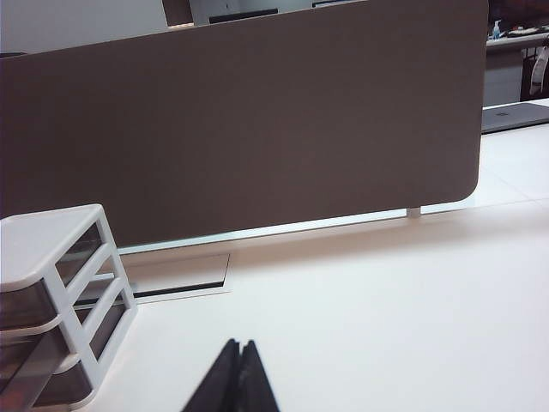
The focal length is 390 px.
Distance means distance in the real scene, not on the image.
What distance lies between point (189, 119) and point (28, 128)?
0.772 ft

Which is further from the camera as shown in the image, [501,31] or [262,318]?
[501,31]

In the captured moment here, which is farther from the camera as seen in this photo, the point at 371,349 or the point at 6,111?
the point at 6,111

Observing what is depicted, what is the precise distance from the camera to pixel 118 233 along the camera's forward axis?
65.5cm

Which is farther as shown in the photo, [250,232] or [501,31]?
[501,31]

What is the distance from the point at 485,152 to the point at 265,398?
100.6cm

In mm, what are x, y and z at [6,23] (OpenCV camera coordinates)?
(-1552, -1030, 2203)

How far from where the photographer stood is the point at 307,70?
53.8cm

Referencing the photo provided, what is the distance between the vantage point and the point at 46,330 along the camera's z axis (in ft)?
1.19

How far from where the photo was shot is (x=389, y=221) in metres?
0.68

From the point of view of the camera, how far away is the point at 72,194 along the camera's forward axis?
0.62 m

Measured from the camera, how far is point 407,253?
0.58 metres

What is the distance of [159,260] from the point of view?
66.8cm

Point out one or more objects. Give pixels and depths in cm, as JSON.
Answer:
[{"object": "drawer", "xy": [60, 300], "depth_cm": 37.6}]

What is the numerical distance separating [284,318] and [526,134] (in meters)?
0.89

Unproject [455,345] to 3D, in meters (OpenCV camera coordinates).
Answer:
(0.183, 0.147, 0.410)

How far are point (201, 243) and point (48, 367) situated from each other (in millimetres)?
358

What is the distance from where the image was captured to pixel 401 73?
541 mm
